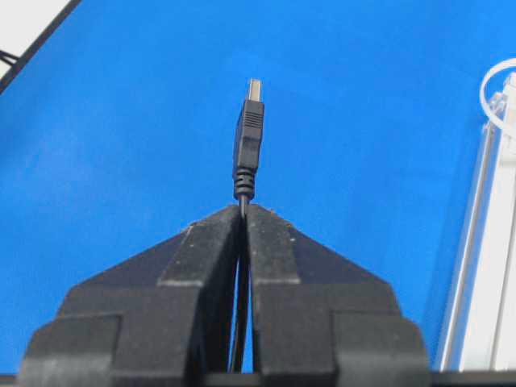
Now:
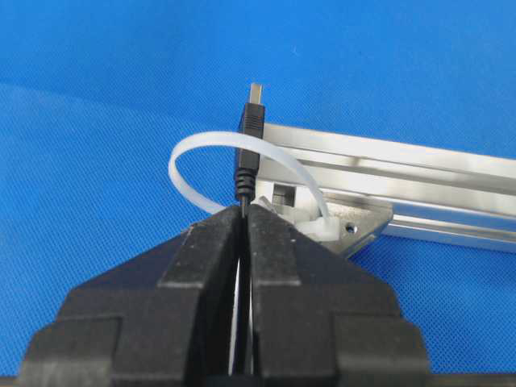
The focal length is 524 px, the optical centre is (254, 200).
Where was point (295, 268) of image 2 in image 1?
on the gripper
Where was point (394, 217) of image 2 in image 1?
out of view
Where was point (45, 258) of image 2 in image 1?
[345, 136]
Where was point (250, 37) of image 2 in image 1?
[491, 16]
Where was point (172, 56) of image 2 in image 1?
[433, 19]
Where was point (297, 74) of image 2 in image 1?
out of view
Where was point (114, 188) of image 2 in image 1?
[392, 101]
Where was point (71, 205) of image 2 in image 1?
[362, 106]
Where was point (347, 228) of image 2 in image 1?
out of view
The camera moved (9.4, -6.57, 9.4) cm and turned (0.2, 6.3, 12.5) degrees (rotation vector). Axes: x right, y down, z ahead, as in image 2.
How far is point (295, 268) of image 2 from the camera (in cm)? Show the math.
Match in image 1: it moves with the camera, so can't triangulate
Depth ≈ 9.2 cm
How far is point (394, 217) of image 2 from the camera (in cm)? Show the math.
Match in image 1: out of view, so can't triangulate
Depth ≈ 21.1 cm
